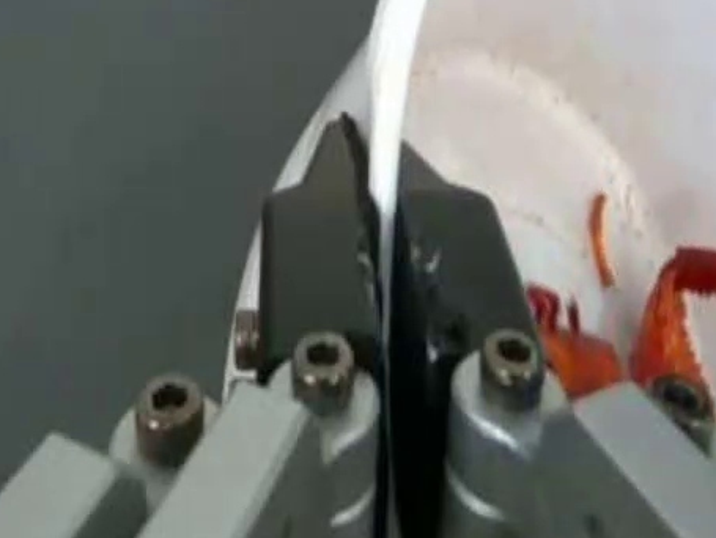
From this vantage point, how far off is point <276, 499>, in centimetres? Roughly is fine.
8
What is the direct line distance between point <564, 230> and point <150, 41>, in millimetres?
153
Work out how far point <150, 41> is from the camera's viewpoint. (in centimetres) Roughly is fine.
28
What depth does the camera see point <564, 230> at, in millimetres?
243
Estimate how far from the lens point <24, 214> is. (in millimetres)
229
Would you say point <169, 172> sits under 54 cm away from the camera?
Yes.
